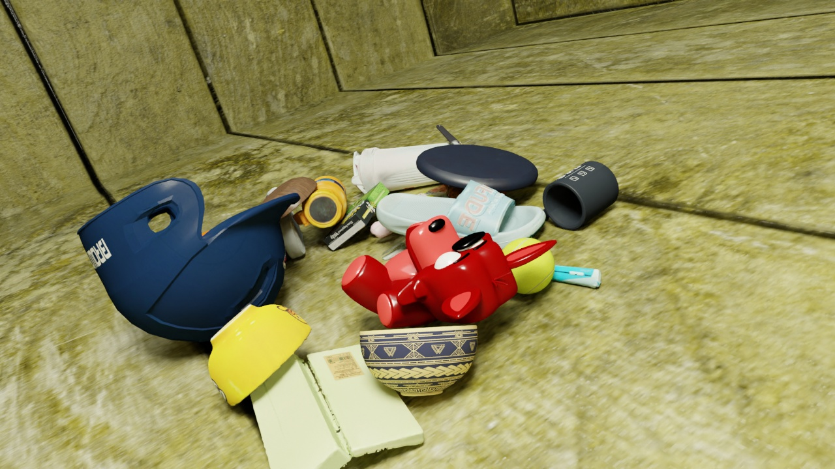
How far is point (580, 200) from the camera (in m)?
0.806
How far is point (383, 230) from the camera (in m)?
0.953
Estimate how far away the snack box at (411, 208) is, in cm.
103.6
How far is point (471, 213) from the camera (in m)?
0.813
